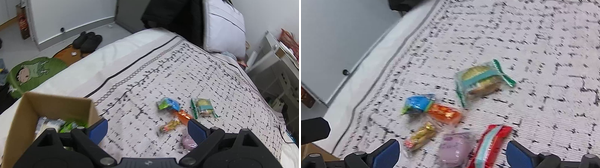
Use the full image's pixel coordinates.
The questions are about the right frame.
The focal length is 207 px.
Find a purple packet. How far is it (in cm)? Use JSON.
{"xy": [455, 149], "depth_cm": 22.5}
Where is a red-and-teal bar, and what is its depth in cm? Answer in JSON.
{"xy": [488, 149], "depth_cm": 20.6}
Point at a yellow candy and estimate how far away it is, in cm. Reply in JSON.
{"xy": [420, 138], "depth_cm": 26.4}
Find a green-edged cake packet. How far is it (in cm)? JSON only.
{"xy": [479, 79], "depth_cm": 26.9}
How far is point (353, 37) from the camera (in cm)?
128.6
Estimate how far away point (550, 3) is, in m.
0.330
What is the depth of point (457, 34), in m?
0.388
